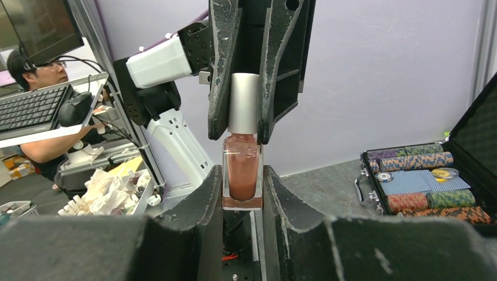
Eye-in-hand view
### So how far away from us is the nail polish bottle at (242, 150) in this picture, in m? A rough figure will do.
0.12 m

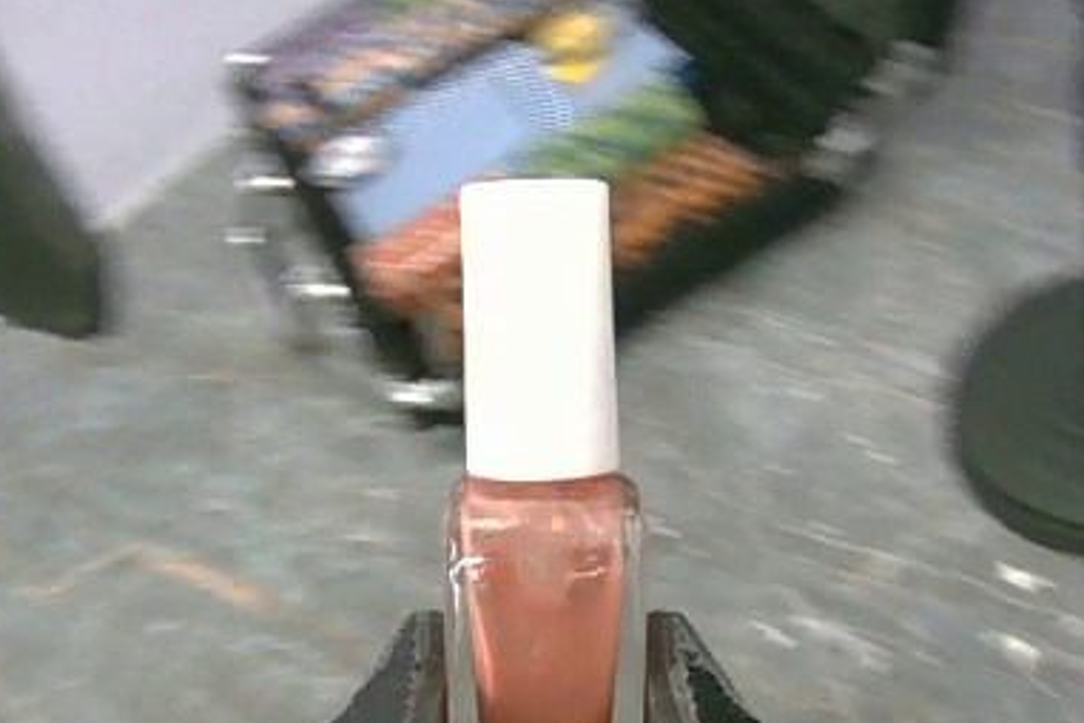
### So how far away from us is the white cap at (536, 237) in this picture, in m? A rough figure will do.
0.12 m

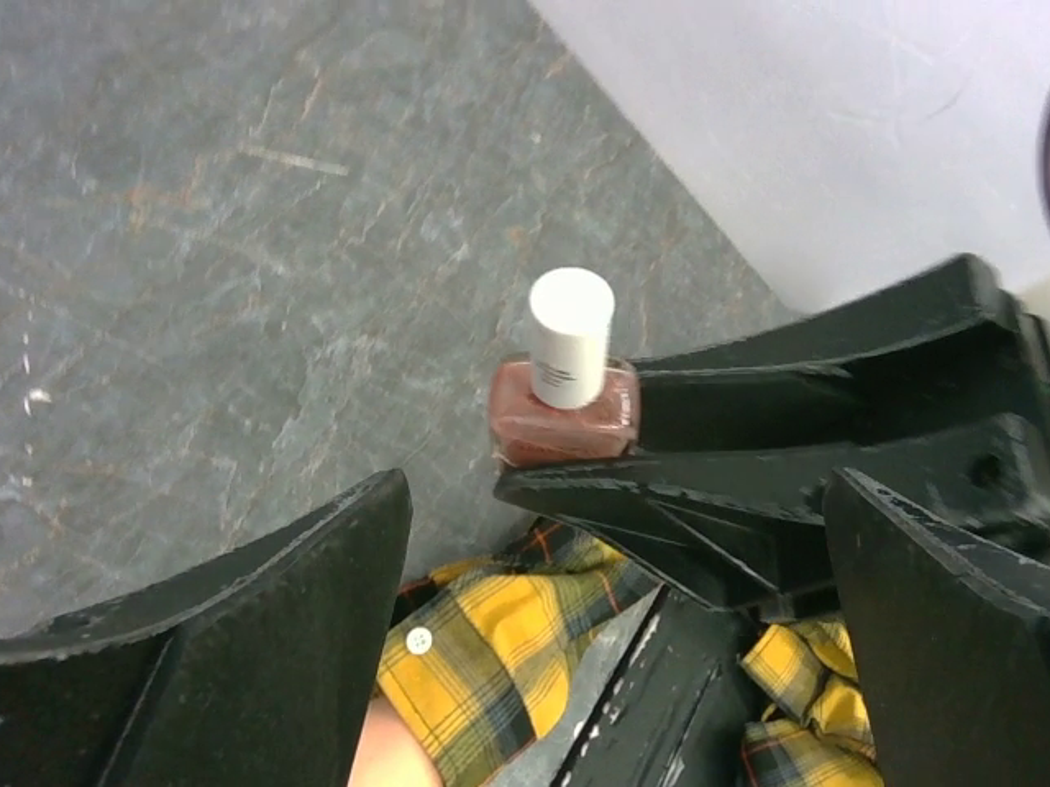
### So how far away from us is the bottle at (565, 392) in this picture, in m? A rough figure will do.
0.15 m

